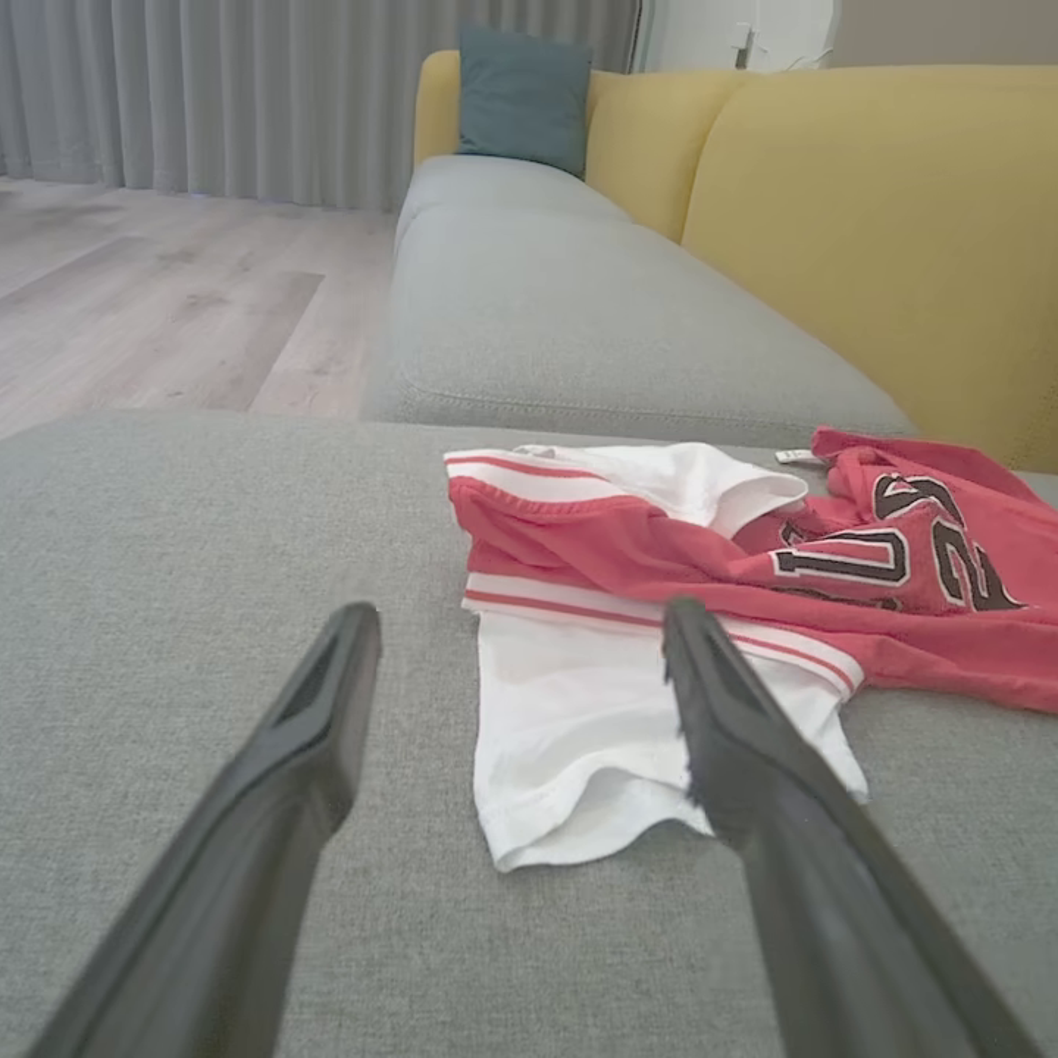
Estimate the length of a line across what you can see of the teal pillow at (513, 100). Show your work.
Real size ~ 42.9 cm
Edge pixels: (460, 97), (585, 105)
Apparent size = sqrt((585 - 460)**2 + (105 - 97)**2) = 125 px
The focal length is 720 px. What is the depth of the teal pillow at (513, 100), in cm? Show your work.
Distance from the camera = focal length * real size / apparent size = 720 * 42.9 / 125 = 247.1 cm
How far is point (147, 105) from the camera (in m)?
3.088
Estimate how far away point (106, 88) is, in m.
3.035
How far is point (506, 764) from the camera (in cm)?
23.2
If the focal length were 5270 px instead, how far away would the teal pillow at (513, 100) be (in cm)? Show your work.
Distance from the camera = focal length * real size / apparent size = 5270 * 42.9 / 125 = 1808.7 cm
